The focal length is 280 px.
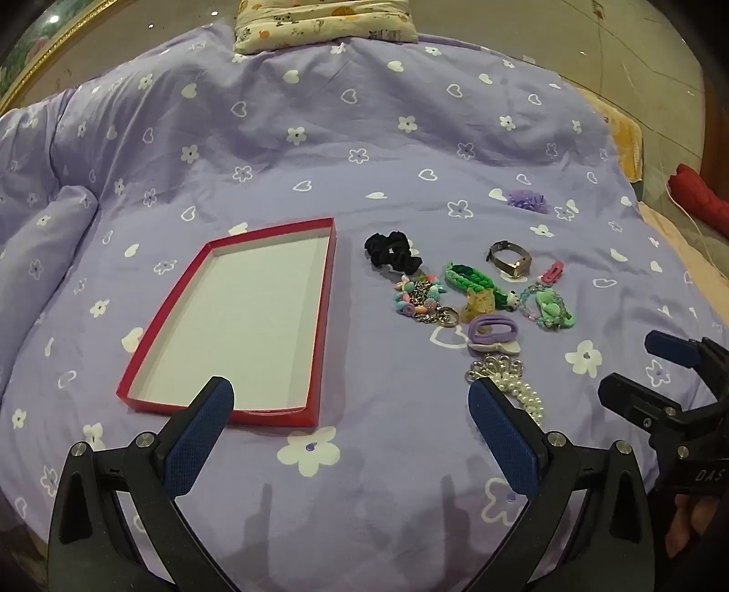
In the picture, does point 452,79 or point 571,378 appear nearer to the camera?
point 571,378

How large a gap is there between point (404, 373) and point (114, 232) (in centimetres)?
68.2

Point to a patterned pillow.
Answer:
(323, 22)

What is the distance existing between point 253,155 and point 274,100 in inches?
5.39

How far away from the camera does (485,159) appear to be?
527 millimetres

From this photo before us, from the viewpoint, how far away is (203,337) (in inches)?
11.04

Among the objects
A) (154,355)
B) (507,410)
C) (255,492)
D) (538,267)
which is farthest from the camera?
(538,267)

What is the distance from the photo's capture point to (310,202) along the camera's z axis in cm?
46.2

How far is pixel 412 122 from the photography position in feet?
1.720

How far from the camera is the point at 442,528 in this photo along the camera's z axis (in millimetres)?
118

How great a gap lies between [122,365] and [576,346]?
495mm

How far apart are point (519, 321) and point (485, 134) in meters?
0.490

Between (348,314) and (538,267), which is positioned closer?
(348,314)

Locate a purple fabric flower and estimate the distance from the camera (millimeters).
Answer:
[528, 200], 395 millimeters

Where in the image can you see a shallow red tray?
(326,291)

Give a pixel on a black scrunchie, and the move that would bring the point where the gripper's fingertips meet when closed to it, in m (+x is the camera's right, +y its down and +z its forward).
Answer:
(391, 253), offset (0.048, -0.090, 0.198)

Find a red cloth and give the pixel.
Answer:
(702, 200)

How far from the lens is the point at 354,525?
0.411ft

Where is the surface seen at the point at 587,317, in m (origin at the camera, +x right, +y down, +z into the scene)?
(0.258, 0.019, 0.226)

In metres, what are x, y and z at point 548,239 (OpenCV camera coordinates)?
(0.299, -0.092, 0.344)

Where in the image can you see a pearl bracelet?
(523, 391)

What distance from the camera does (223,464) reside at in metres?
0.159

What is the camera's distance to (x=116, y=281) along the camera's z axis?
371 mm
